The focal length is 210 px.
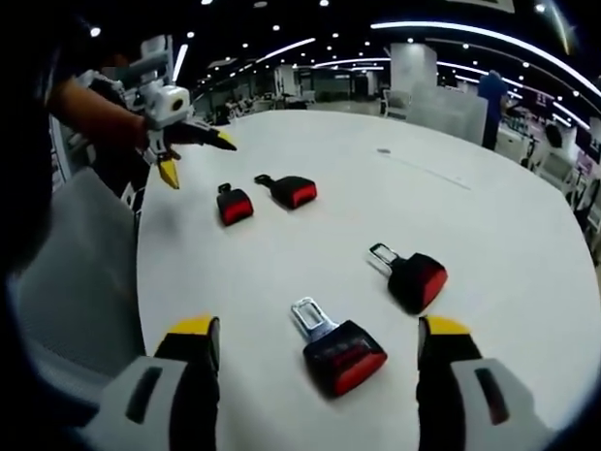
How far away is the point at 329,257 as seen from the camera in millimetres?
223

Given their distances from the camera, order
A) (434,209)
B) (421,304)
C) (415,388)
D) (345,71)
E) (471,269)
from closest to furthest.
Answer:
(415,388)
(421,304)
(471,269)
(434,209)
(345,71)

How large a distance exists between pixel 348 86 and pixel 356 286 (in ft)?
20.822

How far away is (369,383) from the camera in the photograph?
11.4 centimetres

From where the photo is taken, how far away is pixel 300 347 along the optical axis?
0.146 metres

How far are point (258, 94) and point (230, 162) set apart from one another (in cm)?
636.5

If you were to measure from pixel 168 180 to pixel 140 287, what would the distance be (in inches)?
6.31

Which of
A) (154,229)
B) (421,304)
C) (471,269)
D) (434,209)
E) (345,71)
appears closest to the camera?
(421,304)

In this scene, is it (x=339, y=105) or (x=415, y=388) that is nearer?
(x=415, y=388)

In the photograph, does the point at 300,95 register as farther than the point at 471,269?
Yes

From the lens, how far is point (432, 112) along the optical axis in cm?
78.9

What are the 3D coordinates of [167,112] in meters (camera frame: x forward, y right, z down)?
(0.244, -0.218, -0.183)

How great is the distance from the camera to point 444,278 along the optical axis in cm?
14.9

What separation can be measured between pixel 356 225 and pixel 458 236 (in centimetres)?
14.9

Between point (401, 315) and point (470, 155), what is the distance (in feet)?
2.260

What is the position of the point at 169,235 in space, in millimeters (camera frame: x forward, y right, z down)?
(290, -218, 15)

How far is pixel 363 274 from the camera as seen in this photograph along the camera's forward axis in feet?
0.651

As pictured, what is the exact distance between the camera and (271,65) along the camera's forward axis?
4.860 metres

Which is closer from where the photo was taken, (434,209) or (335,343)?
(335,343)

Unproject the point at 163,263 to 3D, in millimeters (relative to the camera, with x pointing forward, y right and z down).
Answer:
(239, -193, 52)

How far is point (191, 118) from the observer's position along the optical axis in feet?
0.999

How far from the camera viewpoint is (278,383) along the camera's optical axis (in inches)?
4.81

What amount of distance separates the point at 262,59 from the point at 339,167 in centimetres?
669.4
